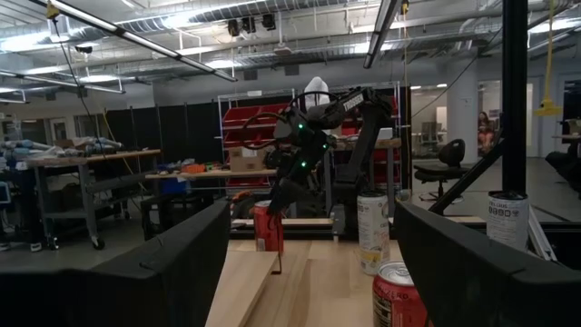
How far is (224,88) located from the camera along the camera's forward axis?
16.759ft

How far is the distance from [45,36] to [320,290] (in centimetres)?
514.4

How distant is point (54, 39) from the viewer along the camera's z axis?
3861 millimetres

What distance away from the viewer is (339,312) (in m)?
0.455

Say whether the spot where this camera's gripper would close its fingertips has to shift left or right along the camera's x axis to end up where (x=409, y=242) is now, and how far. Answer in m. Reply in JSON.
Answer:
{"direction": "right", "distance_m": 0.029}

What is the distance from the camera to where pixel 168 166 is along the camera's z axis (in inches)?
137.73

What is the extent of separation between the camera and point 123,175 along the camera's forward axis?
11.803 feet

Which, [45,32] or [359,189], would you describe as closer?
[359,189]

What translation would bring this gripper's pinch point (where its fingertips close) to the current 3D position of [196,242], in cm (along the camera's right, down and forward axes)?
(-3.4, 0.0, -3.7)

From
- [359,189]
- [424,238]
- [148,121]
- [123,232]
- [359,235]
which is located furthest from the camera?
[148,121]

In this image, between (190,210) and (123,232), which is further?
(123,232)

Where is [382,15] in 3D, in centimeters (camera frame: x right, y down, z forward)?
(108.6, -180.9, 351.3)

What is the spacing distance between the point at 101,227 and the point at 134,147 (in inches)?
46.68

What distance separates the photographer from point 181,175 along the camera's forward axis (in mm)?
3000

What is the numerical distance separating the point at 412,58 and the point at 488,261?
17.968ft

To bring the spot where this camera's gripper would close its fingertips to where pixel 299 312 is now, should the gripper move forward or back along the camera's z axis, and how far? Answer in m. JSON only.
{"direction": "forward", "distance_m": 0.349}

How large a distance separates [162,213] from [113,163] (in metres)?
1.167

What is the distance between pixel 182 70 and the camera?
4.960 metres

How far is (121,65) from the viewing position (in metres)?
4.939

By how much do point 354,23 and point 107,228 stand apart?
174.95 inches

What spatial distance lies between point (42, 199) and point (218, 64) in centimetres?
302.6

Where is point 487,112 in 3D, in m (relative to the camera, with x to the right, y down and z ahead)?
(3.132, -0.867, 4.665)

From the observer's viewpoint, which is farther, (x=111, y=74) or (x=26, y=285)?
(x=111, y=74)

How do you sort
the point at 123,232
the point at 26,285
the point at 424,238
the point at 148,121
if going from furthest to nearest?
1. the point at 148,121
2. the point at 123,232
3. the point at 424,238
4. the point at 26,285

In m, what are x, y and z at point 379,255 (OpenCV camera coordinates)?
(0.162, 0.167, 0.550)

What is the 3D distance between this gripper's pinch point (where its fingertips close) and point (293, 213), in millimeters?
3338

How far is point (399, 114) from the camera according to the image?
143.99 inches
